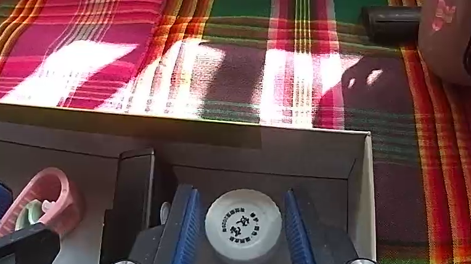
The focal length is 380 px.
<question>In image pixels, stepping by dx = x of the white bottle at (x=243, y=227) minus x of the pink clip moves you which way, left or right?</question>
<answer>right</answer>
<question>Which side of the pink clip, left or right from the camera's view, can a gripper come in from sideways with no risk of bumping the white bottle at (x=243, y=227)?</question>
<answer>left</answer>
